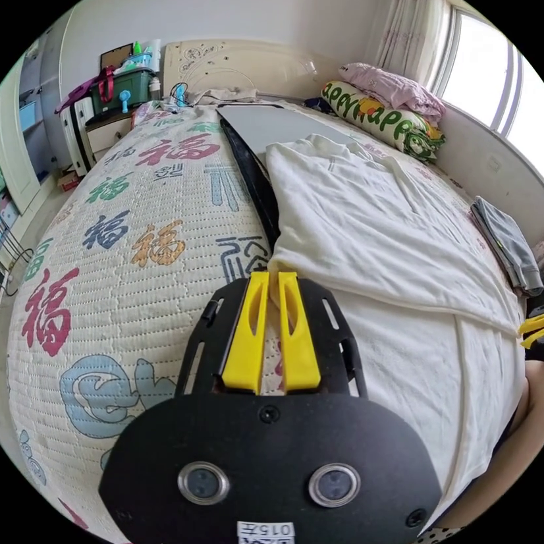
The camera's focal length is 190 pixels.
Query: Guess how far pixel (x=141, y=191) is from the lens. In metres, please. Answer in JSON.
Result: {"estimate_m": 0.30}
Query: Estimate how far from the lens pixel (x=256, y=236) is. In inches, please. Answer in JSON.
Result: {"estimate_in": 10}
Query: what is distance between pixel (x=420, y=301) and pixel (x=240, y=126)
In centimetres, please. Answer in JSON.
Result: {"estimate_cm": 78}
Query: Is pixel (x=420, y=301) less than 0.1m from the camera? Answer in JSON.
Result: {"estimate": false}
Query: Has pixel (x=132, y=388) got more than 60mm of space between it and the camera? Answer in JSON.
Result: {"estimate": true}
